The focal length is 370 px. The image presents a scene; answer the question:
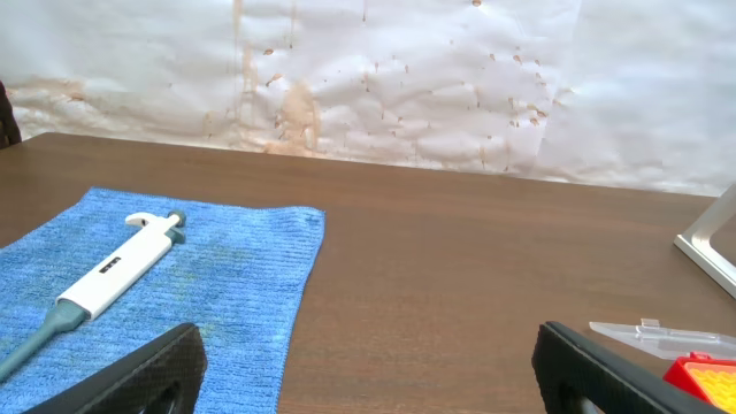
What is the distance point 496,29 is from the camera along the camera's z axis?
20.43 inches

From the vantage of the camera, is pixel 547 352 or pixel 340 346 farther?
pixel 340 346

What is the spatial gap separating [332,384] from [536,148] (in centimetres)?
49.6

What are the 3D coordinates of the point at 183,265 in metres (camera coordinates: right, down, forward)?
(-0.170, 0.055, 0.359)

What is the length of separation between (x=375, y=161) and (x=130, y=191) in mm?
353

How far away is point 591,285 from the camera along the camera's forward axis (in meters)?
0.39

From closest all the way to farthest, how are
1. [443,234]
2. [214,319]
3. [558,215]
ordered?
[214,319], [443,234], [558,215]

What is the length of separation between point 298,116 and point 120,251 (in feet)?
1.10

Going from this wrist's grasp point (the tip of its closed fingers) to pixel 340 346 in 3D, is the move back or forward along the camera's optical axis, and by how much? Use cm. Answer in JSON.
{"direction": "forward", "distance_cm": 20.0}

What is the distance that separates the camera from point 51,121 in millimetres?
609

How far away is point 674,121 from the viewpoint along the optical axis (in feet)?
1.86

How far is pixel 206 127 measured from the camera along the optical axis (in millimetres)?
601

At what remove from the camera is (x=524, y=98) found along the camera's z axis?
559 mm

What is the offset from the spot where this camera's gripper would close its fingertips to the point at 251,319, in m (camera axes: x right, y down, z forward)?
(-0.090, 0.056, 0.213)

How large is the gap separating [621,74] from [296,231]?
0.52 meters

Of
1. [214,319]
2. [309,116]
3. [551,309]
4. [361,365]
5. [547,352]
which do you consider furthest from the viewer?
[309,116]

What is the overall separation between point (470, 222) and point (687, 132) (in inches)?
15.82

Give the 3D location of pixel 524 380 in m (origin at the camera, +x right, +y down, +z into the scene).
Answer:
(0.127, 0.132, 0.286)

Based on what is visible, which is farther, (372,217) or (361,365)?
(372,217)

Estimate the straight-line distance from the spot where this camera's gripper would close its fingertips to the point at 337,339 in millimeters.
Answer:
218

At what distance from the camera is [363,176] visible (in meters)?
0.57

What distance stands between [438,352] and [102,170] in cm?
50.0

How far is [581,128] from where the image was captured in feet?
1.89

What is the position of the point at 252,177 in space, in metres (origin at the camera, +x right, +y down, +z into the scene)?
(-0.153, -0.044, 0.532)

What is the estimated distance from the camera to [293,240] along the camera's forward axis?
40.7 centimetres

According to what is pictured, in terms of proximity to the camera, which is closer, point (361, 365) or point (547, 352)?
point (547, 352)

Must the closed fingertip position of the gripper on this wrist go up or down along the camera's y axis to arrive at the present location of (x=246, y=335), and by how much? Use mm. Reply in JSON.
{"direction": "down", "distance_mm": 65}
